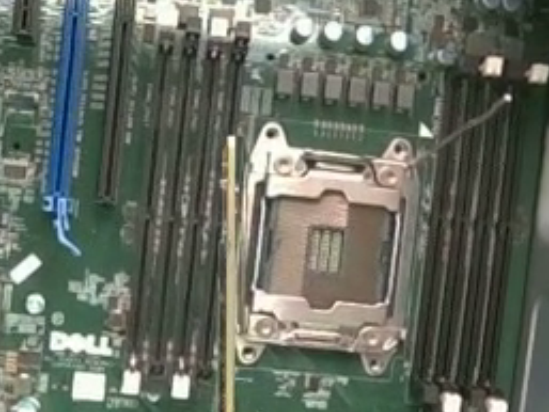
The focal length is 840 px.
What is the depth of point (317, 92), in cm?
35.7
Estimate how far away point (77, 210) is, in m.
0.358
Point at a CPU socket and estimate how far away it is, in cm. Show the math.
Position in the image: (327, 214)
Endpoints: (320, 348), (332, 152)
Apparent span = √((332 − 320)² + (348 − 152)²) = 196 px
Physical span ≈ 8.4 cm
Distance from the camera = focal length × physical span / apparent span = 840 × 8.4 / 196 = 36.0 cm
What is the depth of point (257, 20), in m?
0.359
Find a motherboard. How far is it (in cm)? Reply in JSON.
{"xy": [95, 43], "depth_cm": 35.5}
